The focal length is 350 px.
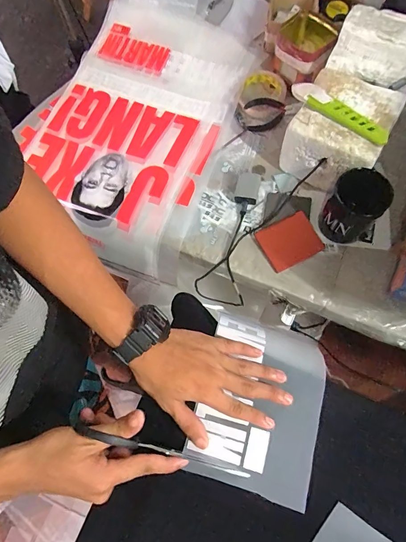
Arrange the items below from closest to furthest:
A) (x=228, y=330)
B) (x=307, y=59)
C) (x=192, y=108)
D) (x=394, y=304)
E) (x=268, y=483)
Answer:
(x=268, y=483) → (x=228, y=330) → (x=394, y=304) → (x=307, y=59) → (x=192, y=108)

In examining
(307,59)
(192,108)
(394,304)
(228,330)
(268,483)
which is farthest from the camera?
(192,108)

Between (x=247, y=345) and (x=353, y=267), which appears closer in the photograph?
(x=247, y=345)

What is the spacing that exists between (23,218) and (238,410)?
29.1cm

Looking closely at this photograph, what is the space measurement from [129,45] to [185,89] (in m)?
0.183

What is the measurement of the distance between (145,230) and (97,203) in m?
0.105

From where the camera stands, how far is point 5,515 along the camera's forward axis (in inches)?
44.34

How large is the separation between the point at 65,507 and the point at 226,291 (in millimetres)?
936

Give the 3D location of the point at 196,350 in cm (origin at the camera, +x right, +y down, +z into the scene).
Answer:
(-0.8, 8.8, 38.8)

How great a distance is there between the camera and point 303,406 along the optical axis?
1.275 ft

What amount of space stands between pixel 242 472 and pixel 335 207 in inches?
14.98

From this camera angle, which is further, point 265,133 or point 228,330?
point 265,133

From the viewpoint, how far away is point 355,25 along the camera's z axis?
22.08 inches

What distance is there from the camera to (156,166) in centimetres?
64.8

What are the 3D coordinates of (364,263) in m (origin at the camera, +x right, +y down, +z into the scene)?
(0.264, -0.012, 0.581)

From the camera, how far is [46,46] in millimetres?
1108

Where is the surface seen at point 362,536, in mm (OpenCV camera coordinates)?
(158, 263, 345)

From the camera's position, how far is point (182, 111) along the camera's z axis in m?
0.704

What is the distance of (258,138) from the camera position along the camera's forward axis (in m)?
0.673

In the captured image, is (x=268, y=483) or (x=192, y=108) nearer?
(x=268, y=483)

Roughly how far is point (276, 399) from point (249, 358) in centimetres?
5.3

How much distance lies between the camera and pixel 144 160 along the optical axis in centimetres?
66.1

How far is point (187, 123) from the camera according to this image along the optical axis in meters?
0.687
